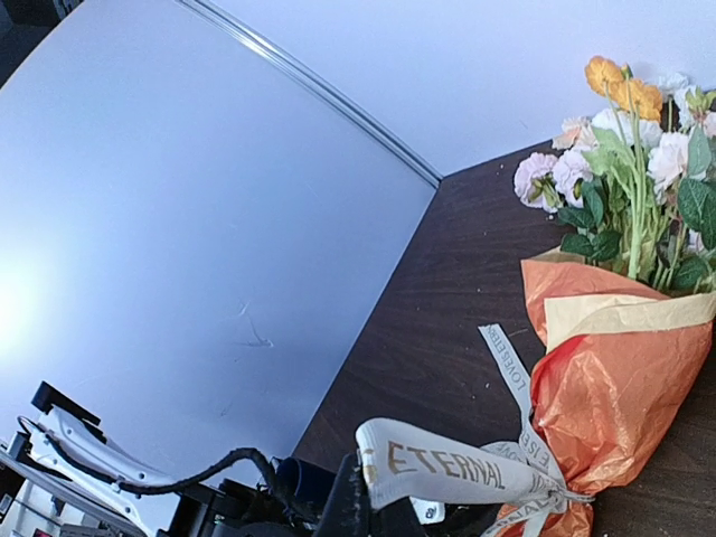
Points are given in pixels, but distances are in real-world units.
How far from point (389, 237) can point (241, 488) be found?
0.64 meters

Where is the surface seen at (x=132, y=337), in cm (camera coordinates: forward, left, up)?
(61.0, 43.1, -13.3)

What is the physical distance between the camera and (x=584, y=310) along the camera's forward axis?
0.882 feet

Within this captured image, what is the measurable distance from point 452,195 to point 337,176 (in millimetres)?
244

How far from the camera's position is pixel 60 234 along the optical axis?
555 mm

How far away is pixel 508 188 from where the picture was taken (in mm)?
590

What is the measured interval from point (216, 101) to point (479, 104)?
511 millimetres

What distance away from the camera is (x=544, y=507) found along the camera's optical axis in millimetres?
201

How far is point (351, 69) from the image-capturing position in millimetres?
687

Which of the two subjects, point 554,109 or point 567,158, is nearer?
point 567,158

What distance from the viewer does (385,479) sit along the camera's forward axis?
0.08m

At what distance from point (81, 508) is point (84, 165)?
69.3cm

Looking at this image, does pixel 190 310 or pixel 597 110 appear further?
pixel 190 310

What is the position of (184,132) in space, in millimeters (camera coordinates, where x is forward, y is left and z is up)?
(658, 352, 262)

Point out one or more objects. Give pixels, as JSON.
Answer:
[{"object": "cream ribbon", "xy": [448, 473]}]

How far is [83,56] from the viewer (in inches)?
21.97

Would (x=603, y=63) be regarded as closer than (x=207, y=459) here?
Yes

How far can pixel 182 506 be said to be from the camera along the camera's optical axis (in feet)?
0.78
